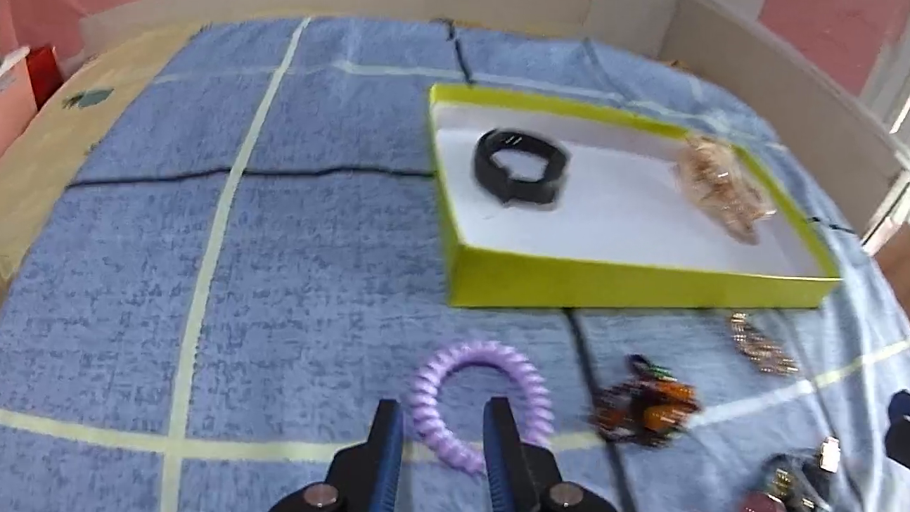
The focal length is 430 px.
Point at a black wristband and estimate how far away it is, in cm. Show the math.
Pixel: (491, 174)
Edge pixels: (473, 158), (562, 180)
Apparent size = sqrt((562 - 473)**2 + (180 - 158)**2) = 92 px
Actual size ~ 5.0 cm
Depth = focal length * actual size / apparent size = 430 * 5.0 / 92 = 23.4 cm
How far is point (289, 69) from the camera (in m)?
0.309
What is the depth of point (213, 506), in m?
0.117
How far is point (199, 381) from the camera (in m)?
0.143
